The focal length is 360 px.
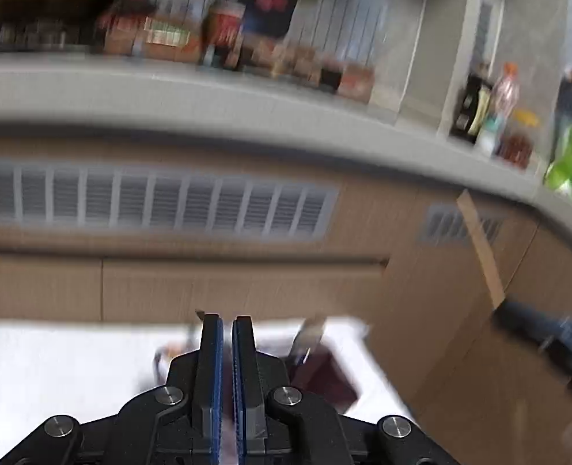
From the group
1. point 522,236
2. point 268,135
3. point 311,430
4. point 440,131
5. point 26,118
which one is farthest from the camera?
point 440,131

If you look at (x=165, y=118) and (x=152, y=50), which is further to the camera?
(x=152, y=50)

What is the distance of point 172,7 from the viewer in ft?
2.333

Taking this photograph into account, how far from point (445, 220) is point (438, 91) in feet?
1.926

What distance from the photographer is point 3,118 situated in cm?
23.7

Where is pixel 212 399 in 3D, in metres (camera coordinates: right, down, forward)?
(-0.015, 0.038, 0.072)

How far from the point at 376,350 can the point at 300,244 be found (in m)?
0.371

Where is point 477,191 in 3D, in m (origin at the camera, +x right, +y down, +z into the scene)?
(0.366, -0.075, 0.597)

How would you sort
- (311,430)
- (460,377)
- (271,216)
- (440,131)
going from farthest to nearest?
(440,131) → (460,377) → (271,216) → (311,430)

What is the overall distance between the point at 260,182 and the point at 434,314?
21.81 inches

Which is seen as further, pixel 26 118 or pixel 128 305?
pixel 128 305

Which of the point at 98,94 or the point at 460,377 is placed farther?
the point at 460,377

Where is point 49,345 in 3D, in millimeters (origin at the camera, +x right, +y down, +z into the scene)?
(-287, 144, 352)

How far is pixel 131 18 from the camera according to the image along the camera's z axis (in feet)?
2.245

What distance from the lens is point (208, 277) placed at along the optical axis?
450mm

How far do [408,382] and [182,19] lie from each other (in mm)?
1127

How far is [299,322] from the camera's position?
558 mm

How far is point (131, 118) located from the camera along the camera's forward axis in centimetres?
29.4

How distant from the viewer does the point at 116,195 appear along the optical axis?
347mm

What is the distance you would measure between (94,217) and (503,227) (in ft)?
2.618

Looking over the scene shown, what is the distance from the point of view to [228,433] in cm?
25.3

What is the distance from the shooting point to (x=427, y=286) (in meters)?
0.670

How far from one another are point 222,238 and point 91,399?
247mm
